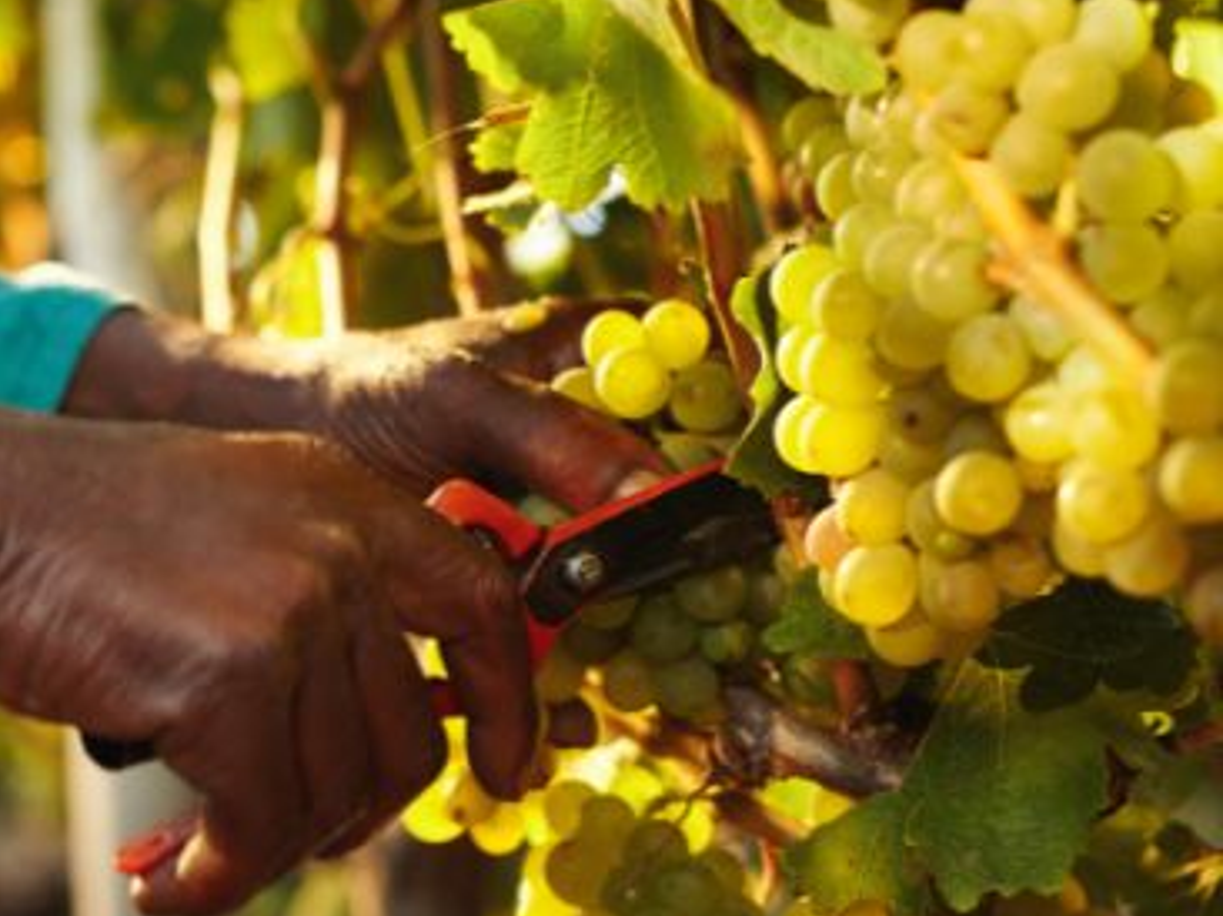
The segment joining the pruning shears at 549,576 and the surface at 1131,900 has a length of 0.19 meters.
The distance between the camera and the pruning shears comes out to 1.22 meters.
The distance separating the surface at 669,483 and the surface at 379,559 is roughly 0.09 meters.
